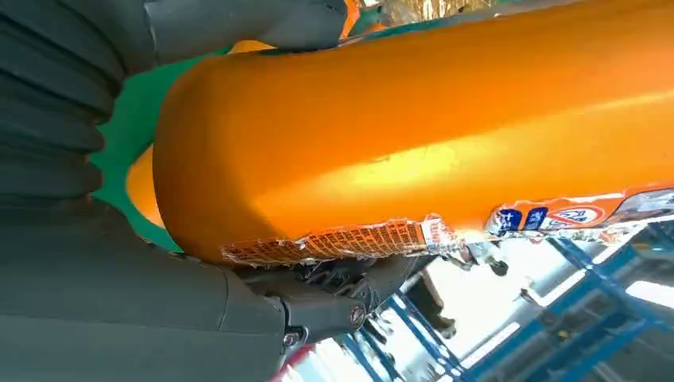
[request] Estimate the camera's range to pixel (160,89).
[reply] around 11.1 in
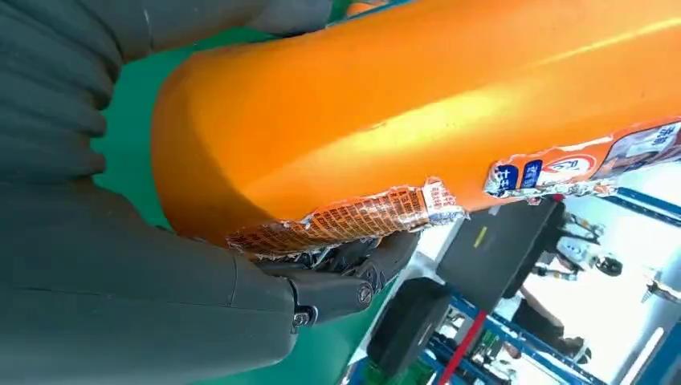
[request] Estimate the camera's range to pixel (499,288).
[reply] around 36.8 in
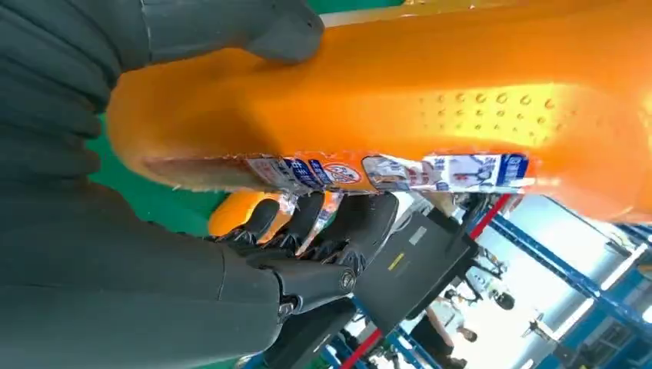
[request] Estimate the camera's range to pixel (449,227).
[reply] around 40.3 in
